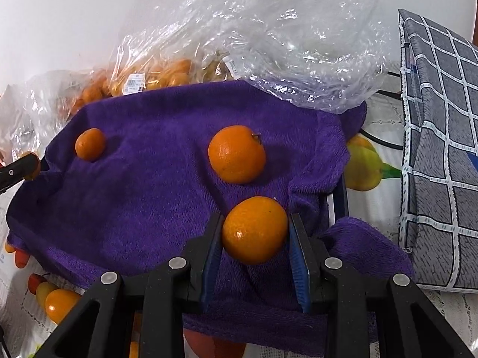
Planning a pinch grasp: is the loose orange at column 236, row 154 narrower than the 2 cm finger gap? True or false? false
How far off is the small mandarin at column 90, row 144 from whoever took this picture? About 20.9 cm.
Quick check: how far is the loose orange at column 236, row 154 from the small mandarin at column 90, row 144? It comes to 18.3 cm.
